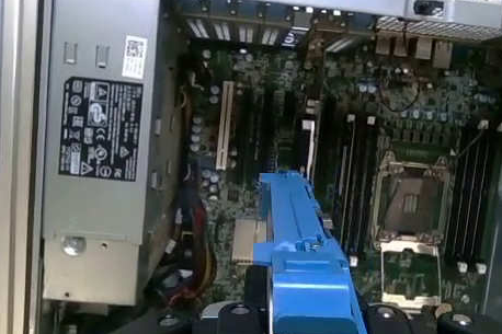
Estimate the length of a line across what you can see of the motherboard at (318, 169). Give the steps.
Real span ≈ 31.2 cm
Opposite edges: (191, 165), (491, 175)
Apparent span = √((491 - 191)² + (175 - 165)²) = 300 px
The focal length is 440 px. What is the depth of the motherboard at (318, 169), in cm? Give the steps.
Depth = focal length · real span / apparent span = 440 · 31.2 / 300 = 45.8 cm
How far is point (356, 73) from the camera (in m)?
0.43
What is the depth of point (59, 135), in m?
0.28
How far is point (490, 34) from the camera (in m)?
0.34
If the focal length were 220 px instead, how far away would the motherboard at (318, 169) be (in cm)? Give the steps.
Depth = focal length · real span / apparent span = 220 · 31.2 / 300 = 22.9 cm
